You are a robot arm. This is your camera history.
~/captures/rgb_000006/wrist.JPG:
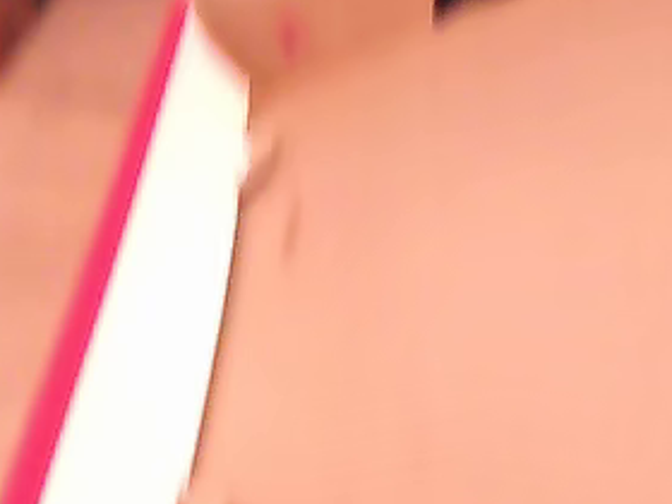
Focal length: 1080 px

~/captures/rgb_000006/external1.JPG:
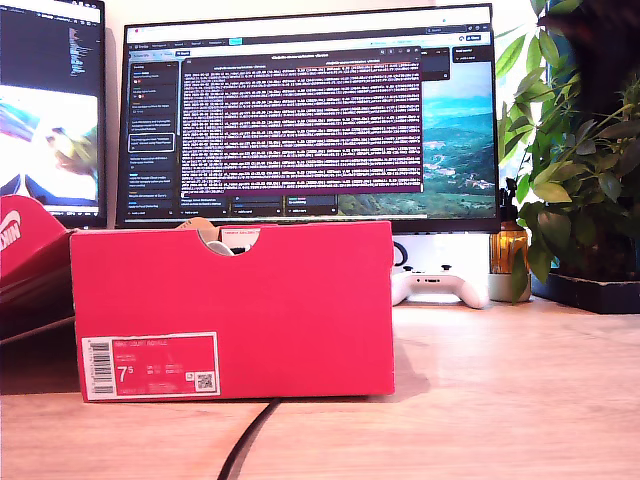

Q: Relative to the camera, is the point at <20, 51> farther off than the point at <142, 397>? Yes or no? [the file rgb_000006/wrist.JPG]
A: Yes.
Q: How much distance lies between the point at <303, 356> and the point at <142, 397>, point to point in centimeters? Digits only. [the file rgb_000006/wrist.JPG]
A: 4.5
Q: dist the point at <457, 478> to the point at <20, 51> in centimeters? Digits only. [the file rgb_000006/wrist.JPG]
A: 34.2
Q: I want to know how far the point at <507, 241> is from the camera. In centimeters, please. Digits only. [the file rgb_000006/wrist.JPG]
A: 29.3
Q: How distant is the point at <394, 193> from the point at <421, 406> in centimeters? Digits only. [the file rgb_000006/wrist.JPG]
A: 10.3
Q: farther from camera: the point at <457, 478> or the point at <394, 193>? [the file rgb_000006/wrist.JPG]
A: point at <394, 193>
